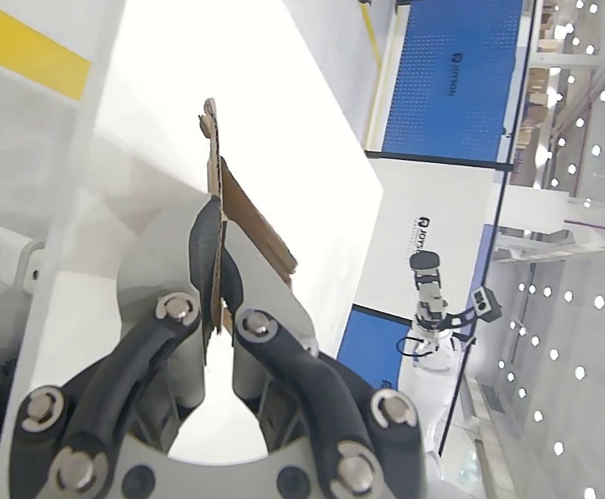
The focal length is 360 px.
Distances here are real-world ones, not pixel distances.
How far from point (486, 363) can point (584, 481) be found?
5.949 ft

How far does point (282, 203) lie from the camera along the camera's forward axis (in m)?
0.41

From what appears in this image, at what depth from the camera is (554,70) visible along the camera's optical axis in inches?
164.93

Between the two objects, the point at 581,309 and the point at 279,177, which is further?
the point at 581,309

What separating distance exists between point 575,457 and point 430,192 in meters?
4.53

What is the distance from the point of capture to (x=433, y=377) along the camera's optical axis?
907 millimetres

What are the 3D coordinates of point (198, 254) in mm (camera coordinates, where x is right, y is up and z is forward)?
(-31, -2, 107)

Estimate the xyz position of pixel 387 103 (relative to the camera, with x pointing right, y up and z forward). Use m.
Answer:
(0.823, 1.414, 3.662)

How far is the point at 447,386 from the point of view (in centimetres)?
91.3

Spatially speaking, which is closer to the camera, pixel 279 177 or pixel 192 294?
pixel 192 294

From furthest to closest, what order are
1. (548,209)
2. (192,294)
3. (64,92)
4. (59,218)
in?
(548,209) > (64,92) > (59,218) > (192,294)

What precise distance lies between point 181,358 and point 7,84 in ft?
2.67

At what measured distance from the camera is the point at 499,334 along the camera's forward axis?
20.627ft

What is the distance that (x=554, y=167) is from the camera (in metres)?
4.76

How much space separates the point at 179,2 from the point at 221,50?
4.9 centimetres

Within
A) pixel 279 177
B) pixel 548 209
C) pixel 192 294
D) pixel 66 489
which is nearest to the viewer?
pixel 66 489

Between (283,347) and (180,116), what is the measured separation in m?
0.18

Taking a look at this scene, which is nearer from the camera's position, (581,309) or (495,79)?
(495,79)

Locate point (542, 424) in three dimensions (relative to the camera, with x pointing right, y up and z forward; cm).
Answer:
(345.7, -253.4, 596.8)

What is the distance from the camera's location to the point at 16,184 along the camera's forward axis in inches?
25.23

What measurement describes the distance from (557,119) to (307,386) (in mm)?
5644

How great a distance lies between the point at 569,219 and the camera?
4.45m

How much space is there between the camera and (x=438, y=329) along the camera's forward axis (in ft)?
2.81
